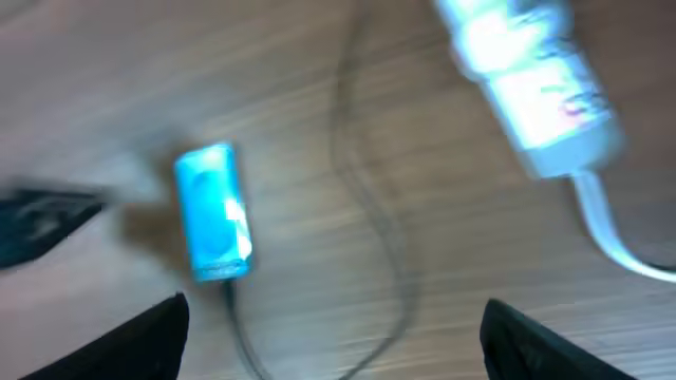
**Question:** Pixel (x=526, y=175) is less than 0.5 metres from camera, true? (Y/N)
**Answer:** Y

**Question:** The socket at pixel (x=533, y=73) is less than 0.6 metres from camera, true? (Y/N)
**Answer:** Y

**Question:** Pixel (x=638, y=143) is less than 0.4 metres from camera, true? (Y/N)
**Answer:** Y

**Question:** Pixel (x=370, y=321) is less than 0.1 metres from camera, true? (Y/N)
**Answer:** N

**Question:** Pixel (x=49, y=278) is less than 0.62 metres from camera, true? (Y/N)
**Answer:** Y

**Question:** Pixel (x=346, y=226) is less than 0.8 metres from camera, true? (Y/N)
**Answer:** Y

